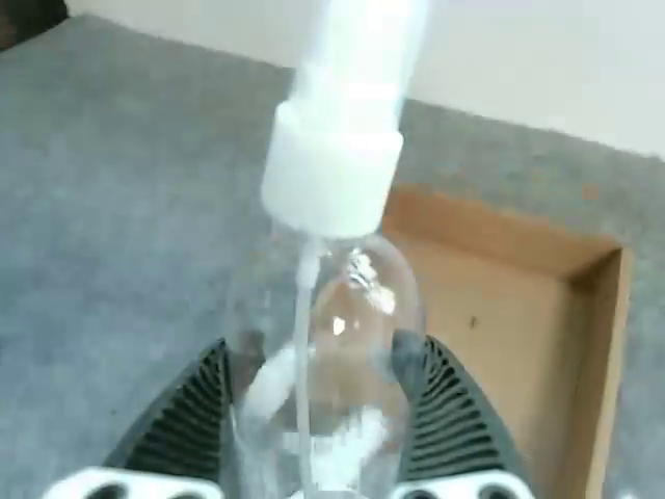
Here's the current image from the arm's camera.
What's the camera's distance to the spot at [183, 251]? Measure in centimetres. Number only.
33.8

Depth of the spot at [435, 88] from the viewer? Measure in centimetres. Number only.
43.8

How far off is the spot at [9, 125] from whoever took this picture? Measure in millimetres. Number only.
452

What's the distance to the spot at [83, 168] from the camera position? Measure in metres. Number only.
0.402

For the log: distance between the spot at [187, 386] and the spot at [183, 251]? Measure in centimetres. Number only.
25.8

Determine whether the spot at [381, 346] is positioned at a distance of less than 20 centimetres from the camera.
Yes.

